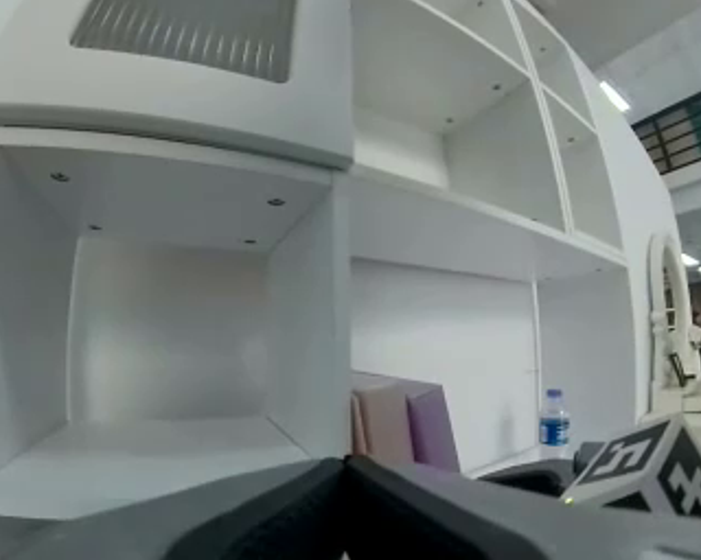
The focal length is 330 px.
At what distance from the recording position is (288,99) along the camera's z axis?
0.245 m

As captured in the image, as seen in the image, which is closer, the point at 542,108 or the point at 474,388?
the point at 542,108

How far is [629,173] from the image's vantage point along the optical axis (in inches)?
53.53

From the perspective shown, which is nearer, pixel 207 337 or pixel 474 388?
pixel 207 337

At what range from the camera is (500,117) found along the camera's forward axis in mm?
580

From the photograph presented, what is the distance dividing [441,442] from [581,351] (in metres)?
0.619

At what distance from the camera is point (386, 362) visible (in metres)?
0.580

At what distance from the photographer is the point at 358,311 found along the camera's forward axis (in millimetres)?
572

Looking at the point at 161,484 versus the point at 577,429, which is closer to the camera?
the point at 161,484

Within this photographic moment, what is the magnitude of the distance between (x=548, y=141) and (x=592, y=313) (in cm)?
41.5

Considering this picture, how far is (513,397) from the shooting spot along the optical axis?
72.2 cm

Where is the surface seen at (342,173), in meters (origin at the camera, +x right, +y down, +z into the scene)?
(-0.006, -0.090, 0.273)

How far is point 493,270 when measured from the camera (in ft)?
2.135

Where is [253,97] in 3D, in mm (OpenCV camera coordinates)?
(-74, -141, 231)

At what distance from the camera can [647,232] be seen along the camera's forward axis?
1340 mm

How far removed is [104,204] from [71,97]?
0.122 metres

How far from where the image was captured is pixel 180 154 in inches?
8.40

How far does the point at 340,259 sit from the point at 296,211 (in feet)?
0.289

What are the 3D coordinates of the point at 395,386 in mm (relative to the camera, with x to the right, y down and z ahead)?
(35, 83, 249)

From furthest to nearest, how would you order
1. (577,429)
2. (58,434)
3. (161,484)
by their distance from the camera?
(577,429) → (58,434) → (161,484)

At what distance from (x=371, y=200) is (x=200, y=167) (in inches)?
6.63

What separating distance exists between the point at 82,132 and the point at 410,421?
1.074 ft

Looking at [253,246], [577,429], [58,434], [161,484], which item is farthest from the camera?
[577,429]
